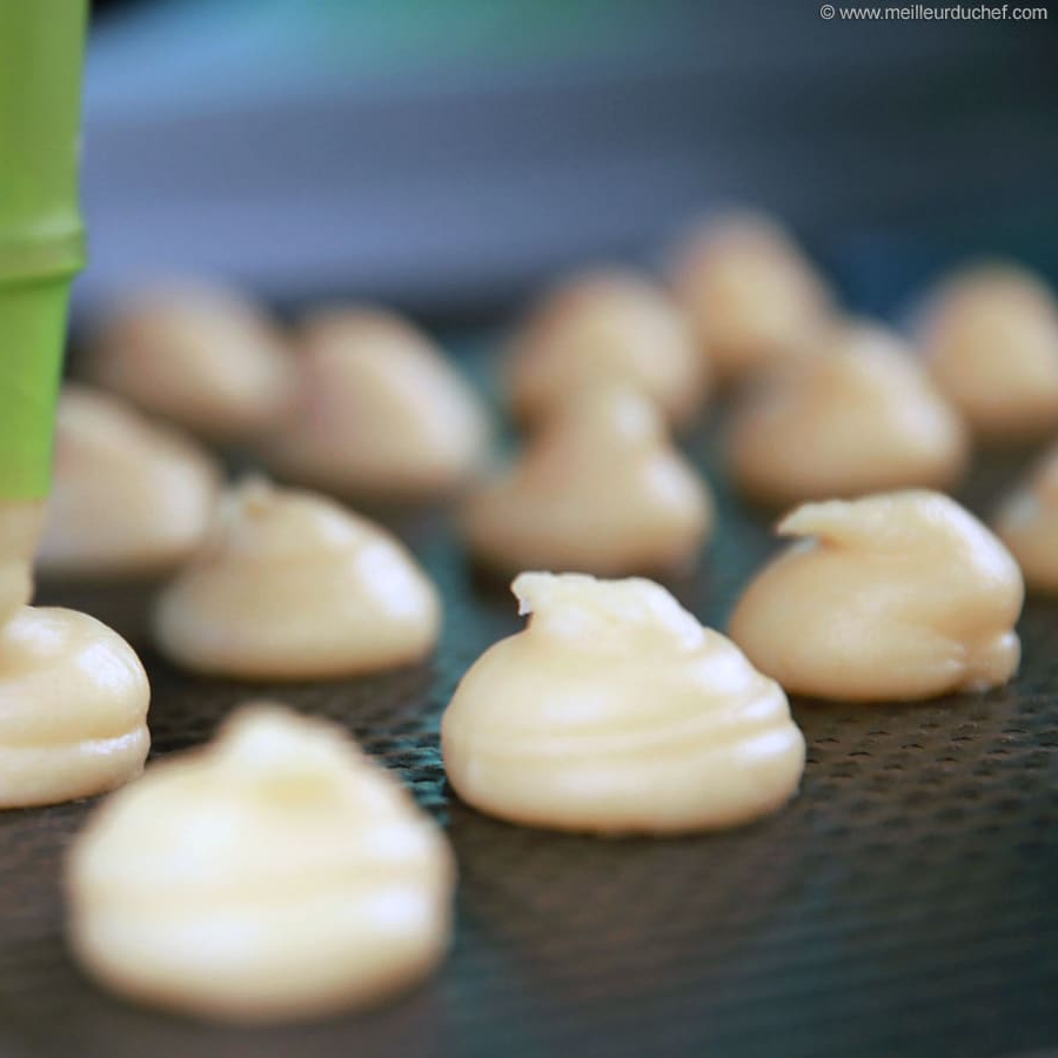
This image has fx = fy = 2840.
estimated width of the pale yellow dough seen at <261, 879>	3.9 centimeters.
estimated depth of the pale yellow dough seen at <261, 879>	28.5 centimeters.
